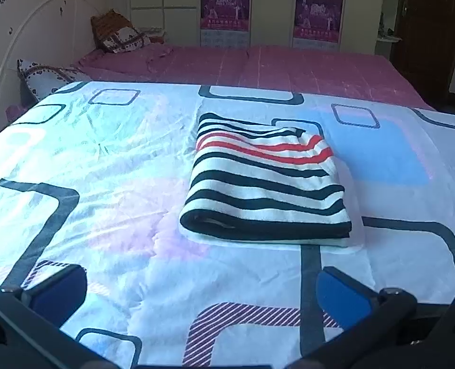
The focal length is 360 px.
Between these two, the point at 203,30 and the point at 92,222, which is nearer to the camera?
the point at 92,222

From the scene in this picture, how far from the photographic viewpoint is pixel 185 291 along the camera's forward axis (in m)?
0.36

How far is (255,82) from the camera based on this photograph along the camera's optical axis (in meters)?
1.61

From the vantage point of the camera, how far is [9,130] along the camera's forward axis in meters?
0.61

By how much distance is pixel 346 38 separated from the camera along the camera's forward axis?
2.66 m

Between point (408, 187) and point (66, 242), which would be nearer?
point (66, 242)

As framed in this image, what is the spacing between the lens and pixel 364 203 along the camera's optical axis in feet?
1.69

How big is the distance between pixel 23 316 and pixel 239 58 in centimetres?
214.7

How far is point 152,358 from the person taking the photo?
11.55 inches

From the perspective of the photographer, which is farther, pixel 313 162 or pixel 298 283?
pixel 313 162

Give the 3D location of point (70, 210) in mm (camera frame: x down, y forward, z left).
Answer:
(36, 452, 215)

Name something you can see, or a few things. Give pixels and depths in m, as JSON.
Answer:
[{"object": "bed cover", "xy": [46, 167], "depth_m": 0.527}, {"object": "folded striped garment", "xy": [267, 181], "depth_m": 0.464}]

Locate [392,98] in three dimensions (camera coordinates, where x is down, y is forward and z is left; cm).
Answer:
(-41.1, 154.9, -80.3)

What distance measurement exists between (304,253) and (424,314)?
1.127 ft

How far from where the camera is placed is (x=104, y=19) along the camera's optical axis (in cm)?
191.7

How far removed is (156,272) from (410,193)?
0.43m

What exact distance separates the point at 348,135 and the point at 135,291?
0.53m

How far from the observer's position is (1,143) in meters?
0.57
